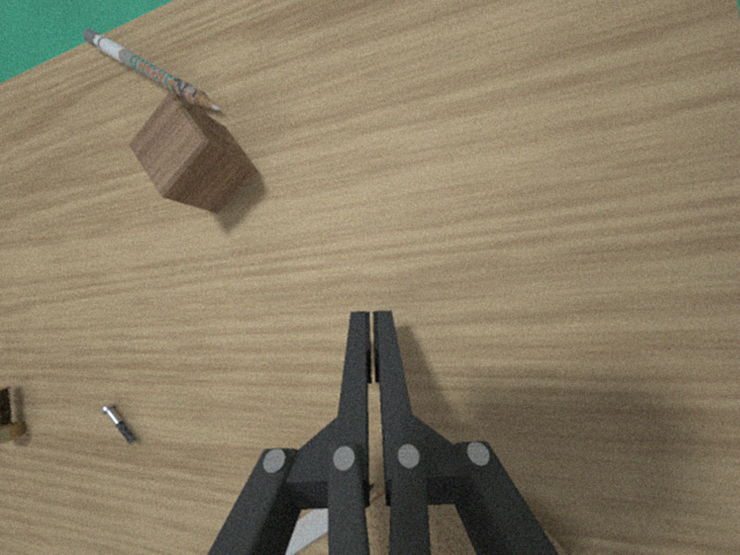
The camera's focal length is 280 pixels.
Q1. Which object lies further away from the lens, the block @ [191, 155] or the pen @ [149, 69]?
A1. The pen

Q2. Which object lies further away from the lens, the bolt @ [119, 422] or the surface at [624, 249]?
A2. The bolt @ [119, 422]

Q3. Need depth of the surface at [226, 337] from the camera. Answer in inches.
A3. 5.6 inches

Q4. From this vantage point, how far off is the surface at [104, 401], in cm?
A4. 16.8 centimetres

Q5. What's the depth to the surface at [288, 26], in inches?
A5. 5.4 inches

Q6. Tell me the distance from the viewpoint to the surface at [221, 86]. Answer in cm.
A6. 14.7 centimetres

